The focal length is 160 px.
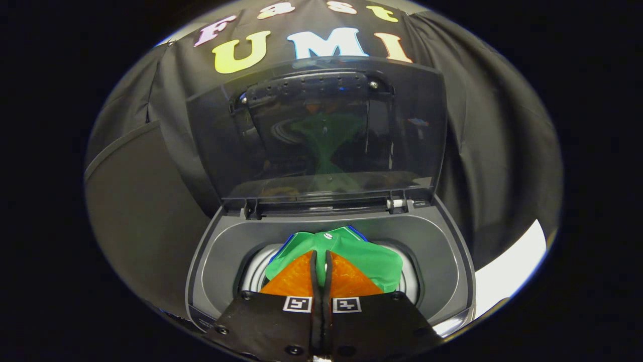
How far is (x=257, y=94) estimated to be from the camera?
0.145 metres

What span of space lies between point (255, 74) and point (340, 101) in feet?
0.368

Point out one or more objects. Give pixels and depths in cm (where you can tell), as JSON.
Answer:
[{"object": "lid", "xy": [321, 130], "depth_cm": 18.1}, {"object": "washing machine", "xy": [454, 261], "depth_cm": 13.6}, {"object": "green cloth", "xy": [371, 264]}, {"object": "dark handle bar", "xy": [311, 83], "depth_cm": 14.2}]

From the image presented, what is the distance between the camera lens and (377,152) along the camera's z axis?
194 millimetres

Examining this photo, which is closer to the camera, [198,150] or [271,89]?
[271,89]

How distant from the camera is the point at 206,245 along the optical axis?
190 mm

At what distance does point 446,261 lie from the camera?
0.150 meters

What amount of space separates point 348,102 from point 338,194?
0.464 ft

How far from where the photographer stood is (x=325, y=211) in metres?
0.243

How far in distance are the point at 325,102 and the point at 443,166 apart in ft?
2.842

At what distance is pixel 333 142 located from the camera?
189 millimetres

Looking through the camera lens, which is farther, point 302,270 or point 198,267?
point 198,267

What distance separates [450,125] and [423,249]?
2.320 feet

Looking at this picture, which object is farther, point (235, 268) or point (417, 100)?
point (235, 268)

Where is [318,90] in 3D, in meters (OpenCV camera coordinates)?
(-0.008, -0.121, 0.148)

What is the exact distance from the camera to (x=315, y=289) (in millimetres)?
78

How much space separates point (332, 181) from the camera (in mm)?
222

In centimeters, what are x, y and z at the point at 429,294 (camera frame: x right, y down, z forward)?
(14.2, 16.8, 14.4)
